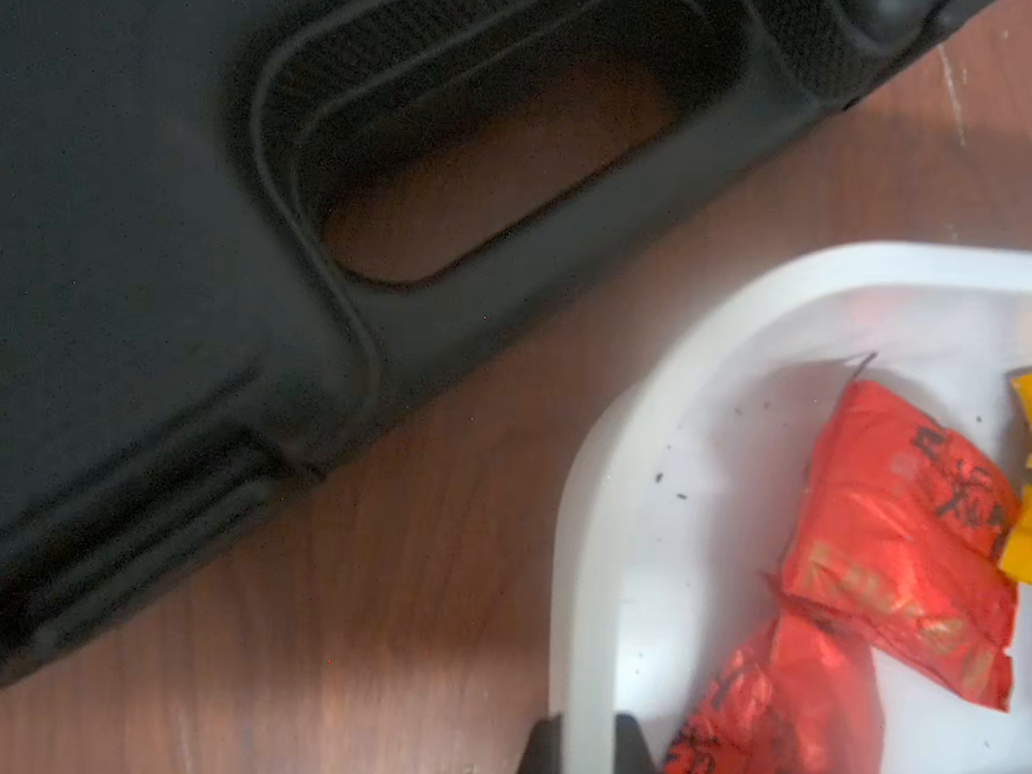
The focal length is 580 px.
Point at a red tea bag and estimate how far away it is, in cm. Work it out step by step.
Pixel: (910, 506)
Edges: (871, 643), (981, 454)
Size in pixels = √((981 - 871)² + (643 - 454)²) = 219 px
Actual size ≈ 5.3 cm
Distance = focal length · actual size / size in pixels = 580 · 5.3 / 219 = 14.0 cm
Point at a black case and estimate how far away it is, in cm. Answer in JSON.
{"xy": [94, 71], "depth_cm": 6.4}
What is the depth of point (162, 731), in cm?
11.7
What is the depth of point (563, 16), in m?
0.10
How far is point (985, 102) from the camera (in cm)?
18.1
